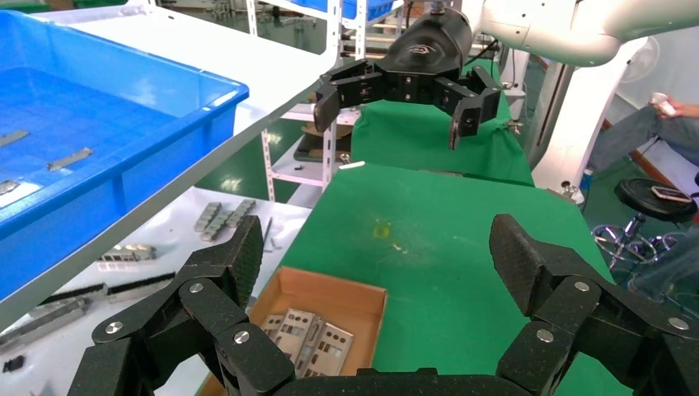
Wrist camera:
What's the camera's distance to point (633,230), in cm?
~174 cm
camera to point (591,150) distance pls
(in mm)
~1930 mm
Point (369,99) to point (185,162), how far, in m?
~0.20 m
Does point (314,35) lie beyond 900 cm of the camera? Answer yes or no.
No
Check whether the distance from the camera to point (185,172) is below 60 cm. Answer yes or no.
Yes
